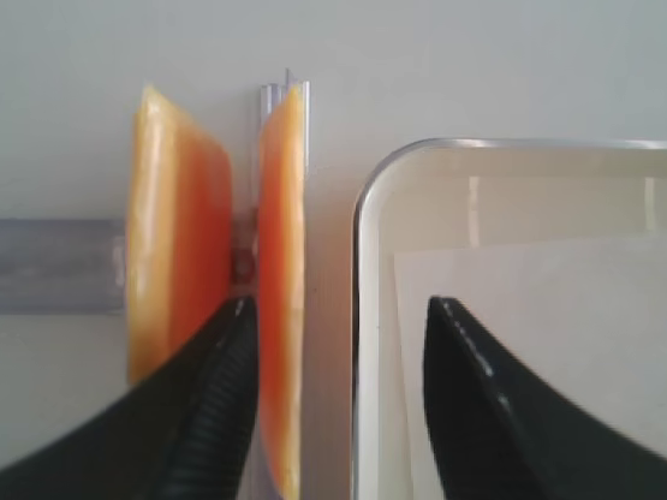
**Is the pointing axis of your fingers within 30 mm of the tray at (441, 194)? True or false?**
false

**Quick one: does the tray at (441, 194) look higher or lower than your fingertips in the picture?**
higher

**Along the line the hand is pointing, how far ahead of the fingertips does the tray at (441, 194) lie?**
10.1 cm

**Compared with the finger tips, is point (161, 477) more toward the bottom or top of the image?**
bottom

